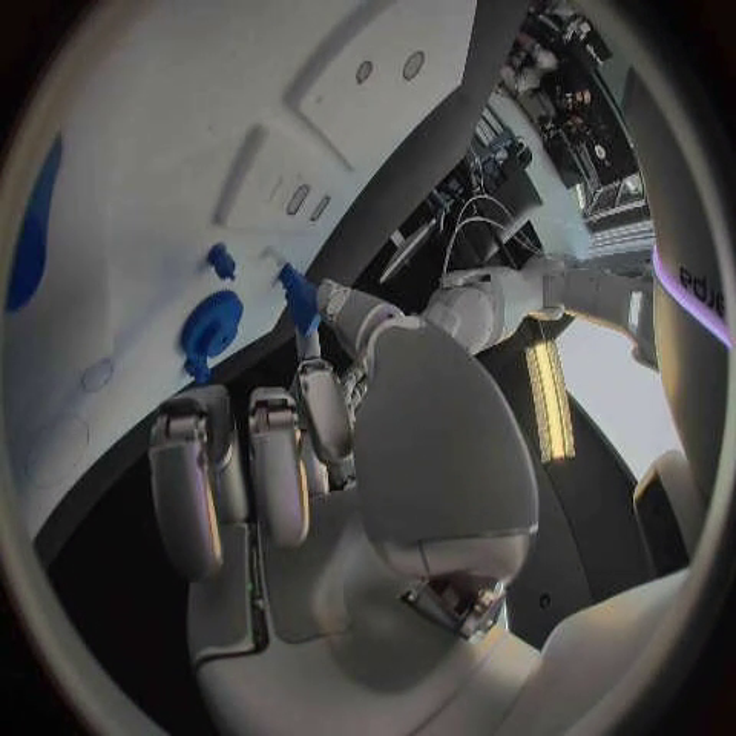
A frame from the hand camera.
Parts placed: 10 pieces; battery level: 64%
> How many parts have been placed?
10 pieces
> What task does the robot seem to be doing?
It seems to be handling blue parts on a white surface.
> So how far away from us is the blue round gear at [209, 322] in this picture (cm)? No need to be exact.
From where the picture was taken, the blue round gear at [209, 322] is about 13 centimeters away.
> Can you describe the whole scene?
A grey robotic hand with jointed fingers fills the lower middle of a round fisheye view, next to a white surface holding blue objects, including a round one. Another robotic arm reaches in from the right, with its end near one of the blue pieces. Dark panels, cables and cluttered equipment are visible in the background.
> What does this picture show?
A fisheye view from a robot's wrist shows its grey mechanical hand beside a white surface with several blue parts on it.
